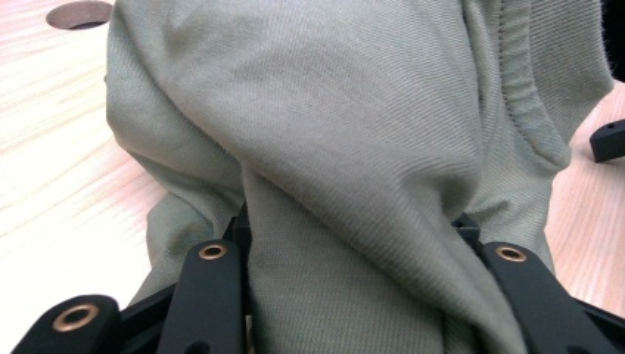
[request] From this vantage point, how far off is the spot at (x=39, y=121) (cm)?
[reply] 18.3 cm.
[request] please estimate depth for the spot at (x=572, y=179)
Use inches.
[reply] 7.4 in.
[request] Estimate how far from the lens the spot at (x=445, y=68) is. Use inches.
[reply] 2.9 in.
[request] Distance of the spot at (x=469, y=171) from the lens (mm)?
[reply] 68 mm.
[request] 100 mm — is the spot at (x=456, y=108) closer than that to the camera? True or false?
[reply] True.
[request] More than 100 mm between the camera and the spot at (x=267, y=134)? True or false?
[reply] False.
